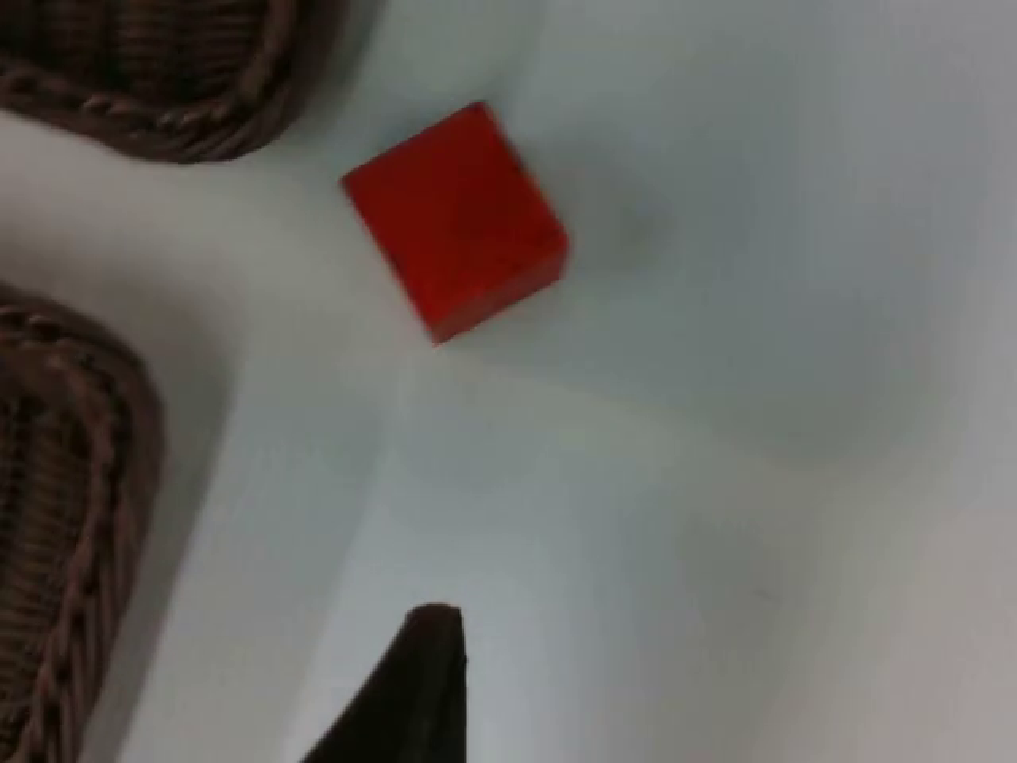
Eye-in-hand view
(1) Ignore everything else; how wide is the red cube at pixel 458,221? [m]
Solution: 0.048m.
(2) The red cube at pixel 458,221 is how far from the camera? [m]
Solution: 0.276m.
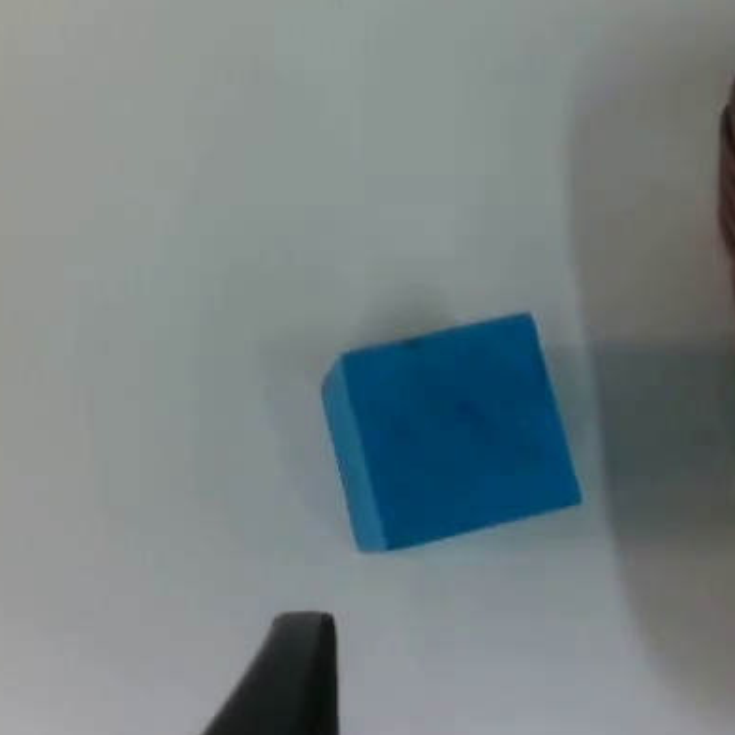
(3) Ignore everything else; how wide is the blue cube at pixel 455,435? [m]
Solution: 0.060m.
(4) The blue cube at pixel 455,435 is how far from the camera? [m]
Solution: 0.273m.
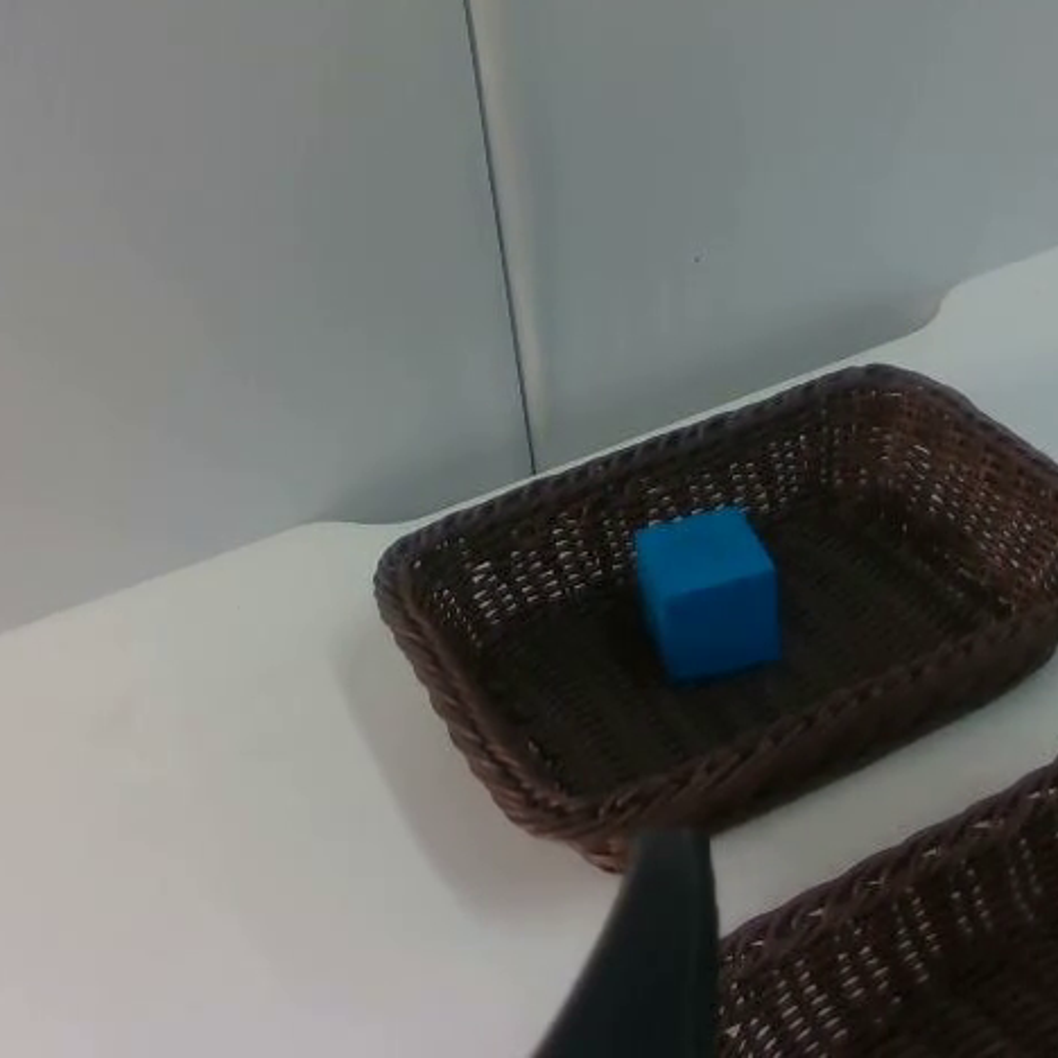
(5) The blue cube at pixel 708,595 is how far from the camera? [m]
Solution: 0.571m.
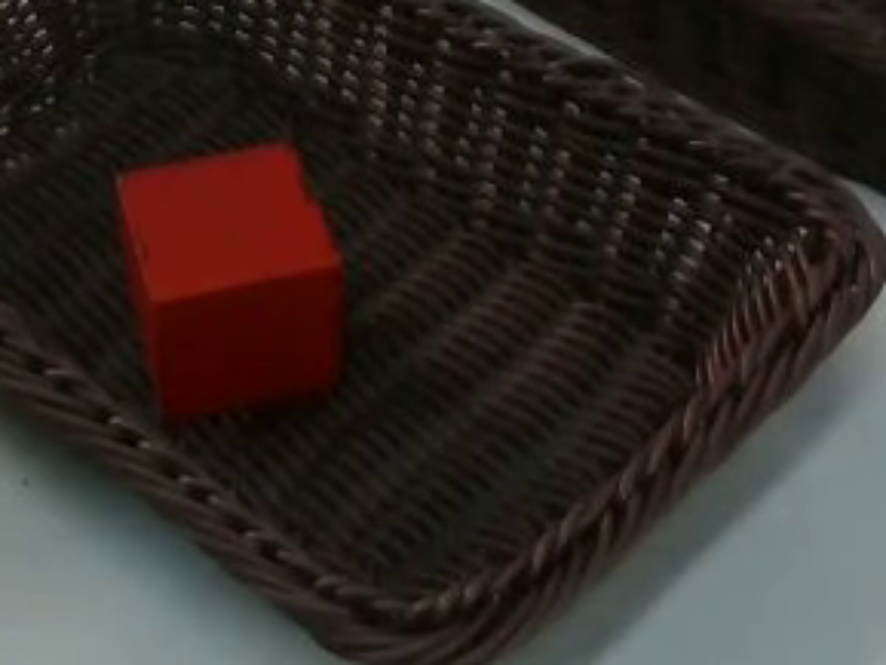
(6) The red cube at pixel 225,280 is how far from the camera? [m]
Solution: 0.473m.
